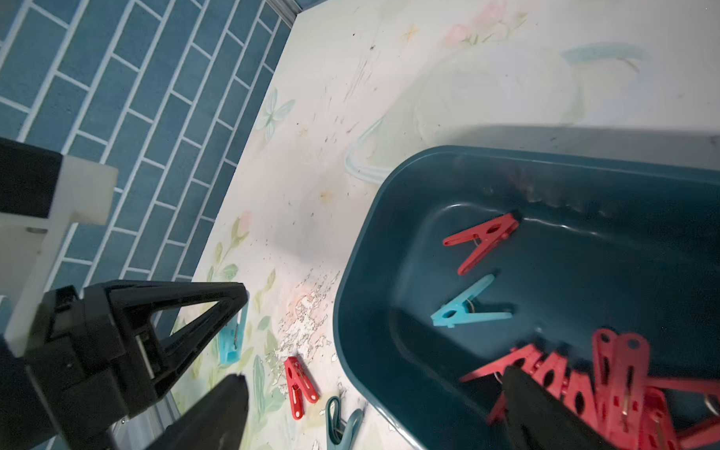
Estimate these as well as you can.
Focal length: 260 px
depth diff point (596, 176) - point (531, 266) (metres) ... -0.052
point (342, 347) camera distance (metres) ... 0.189
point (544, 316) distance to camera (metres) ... 0.174
